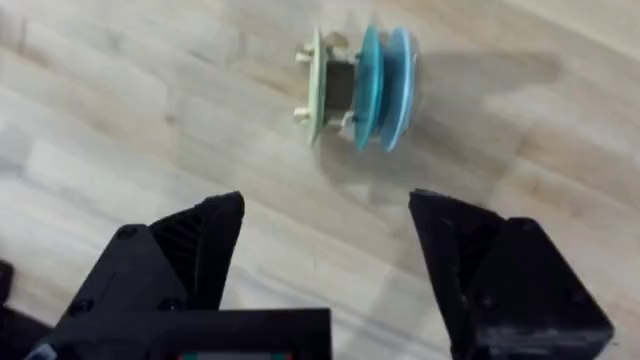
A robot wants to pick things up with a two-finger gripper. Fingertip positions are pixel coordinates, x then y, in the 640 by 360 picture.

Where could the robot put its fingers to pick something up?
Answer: [[300, 88], [339, 90]]

